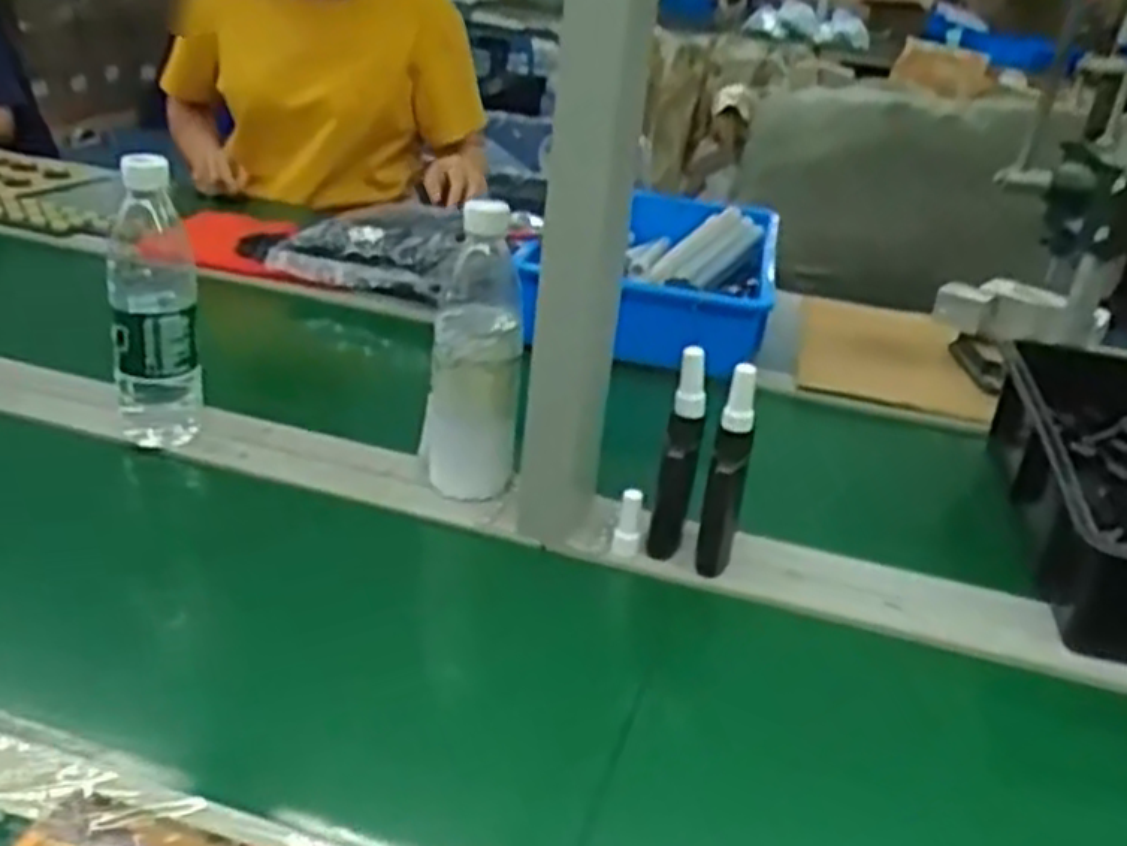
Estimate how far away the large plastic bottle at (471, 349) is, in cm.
80.9
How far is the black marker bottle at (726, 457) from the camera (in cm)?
73.1
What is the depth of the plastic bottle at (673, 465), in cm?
74.6
